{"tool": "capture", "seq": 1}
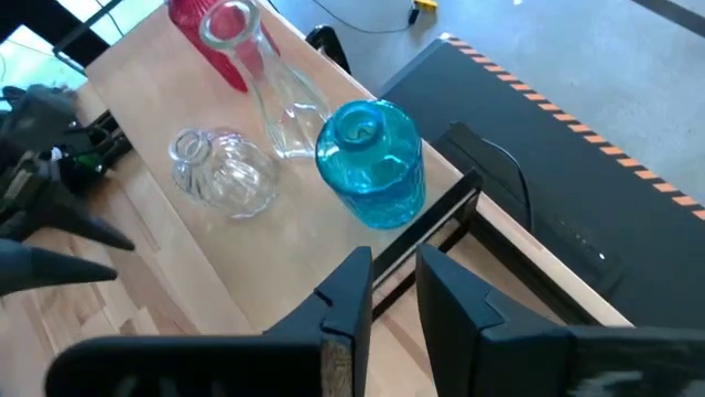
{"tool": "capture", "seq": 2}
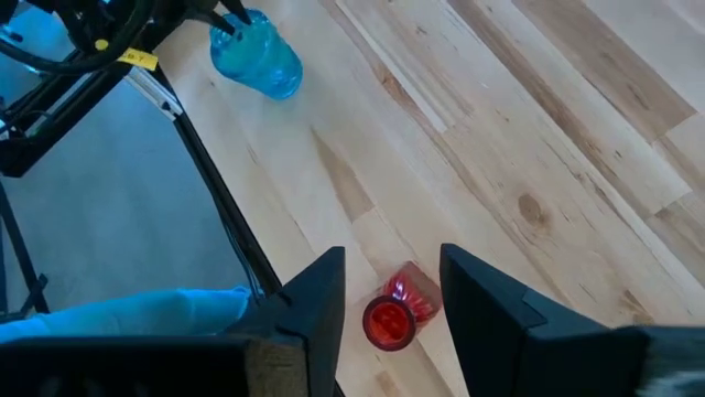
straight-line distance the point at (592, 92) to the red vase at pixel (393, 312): 0.266 meters
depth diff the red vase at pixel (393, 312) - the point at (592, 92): -0.073 meters
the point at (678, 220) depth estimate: 0.293 meters
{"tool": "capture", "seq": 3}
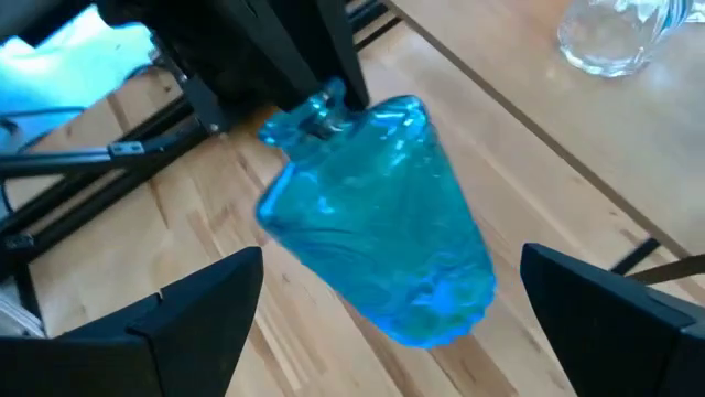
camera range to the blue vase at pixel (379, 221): 0.099 meters
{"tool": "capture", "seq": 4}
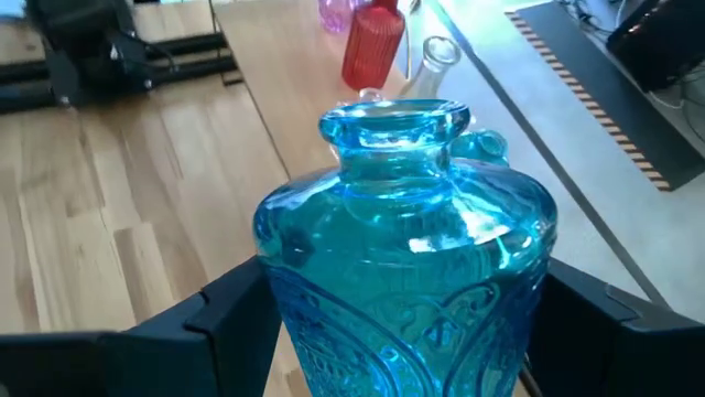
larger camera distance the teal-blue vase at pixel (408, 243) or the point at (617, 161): the point at (617, 161)
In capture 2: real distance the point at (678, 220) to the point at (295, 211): 0.348 meters
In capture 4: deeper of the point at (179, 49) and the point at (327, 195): the point at (179, 49)
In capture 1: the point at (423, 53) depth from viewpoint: 1.462 meters
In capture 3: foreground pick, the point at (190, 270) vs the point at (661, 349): the point at (661, 349)
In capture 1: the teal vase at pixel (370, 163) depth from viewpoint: 0.195 meters
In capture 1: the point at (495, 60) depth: 1.410 meters
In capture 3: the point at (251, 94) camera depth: 0.479 meters
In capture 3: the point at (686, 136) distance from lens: 0.229 meters
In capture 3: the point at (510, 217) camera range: 0.377 meters
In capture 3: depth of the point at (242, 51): 0.103 meters
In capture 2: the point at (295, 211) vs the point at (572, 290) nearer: the point at (572, 290)
